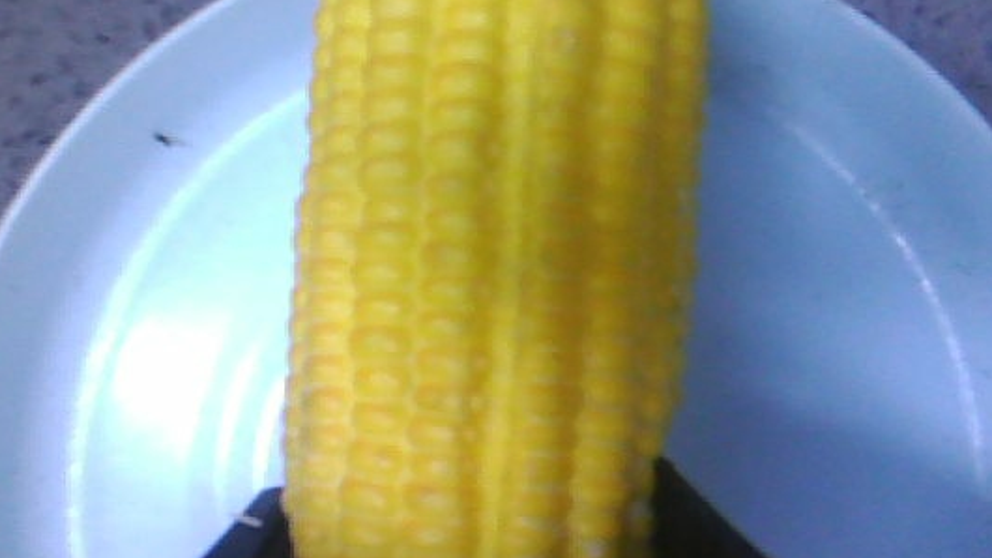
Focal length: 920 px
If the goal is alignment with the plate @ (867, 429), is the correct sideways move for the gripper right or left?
Right.

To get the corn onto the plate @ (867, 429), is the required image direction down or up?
Down.

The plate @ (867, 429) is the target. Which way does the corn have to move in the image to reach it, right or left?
Right.

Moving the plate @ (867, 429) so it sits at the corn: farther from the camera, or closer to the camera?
Closer.

